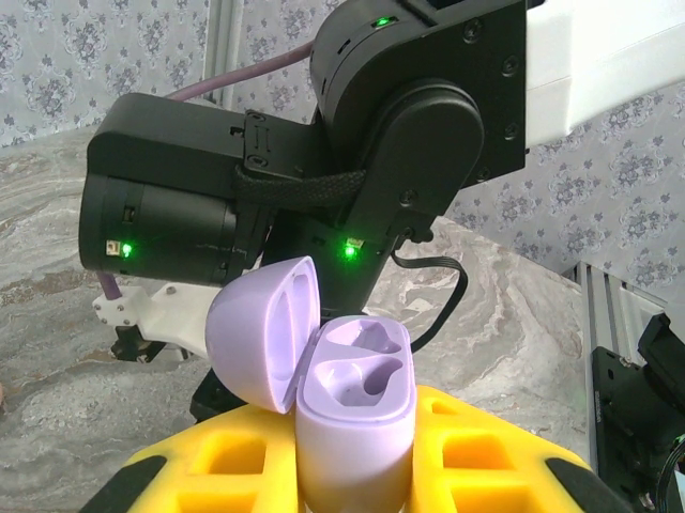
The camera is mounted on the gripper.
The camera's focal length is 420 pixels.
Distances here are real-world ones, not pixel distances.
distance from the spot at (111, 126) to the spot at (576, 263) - 72 cm
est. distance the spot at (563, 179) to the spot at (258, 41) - 57 cm
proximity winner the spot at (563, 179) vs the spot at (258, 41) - The spot at (563, 179)
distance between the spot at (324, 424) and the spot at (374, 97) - 10 cm
